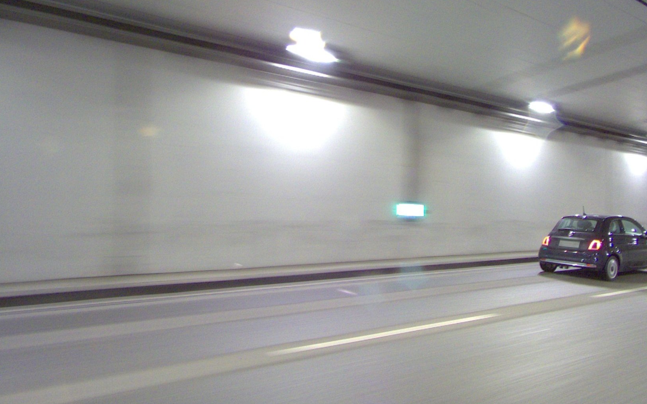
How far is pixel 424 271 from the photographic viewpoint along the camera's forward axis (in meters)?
8.90

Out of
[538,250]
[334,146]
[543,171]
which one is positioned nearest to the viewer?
[538,250]

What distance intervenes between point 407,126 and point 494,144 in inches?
150

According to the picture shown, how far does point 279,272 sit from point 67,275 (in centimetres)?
373

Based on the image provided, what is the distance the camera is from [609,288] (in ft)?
23.4

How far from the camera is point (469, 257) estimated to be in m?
10.5

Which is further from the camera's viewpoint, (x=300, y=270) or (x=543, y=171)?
(x=543, y=171)

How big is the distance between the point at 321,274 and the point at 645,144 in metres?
18.9

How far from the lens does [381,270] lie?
8.67 m

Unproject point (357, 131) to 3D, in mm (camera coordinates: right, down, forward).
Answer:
(917, -1797, 10327)

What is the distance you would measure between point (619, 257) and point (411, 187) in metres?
5.29

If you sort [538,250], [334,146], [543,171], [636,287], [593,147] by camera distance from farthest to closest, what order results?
[593,147], [543,171], [334,146], [538,250], [636,287]

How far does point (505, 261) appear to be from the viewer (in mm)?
10302

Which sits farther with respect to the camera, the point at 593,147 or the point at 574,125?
the point at 593,147

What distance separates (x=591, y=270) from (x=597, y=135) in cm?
1055

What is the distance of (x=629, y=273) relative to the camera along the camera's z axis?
28.6 feet

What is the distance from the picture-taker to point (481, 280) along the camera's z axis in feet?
25.1

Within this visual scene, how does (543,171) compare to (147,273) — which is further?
(543,171)

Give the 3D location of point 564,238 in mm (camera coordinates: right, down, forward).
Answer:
(5239, 767, 8208)

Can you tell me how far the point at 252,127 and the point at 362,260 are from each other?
13.0ft

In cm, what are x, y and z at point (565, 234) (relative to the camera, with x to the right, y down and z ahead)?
(533, 69, 834)

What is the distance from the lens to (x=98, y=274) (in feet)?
23.3

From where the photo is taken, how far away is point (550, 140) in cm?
1437
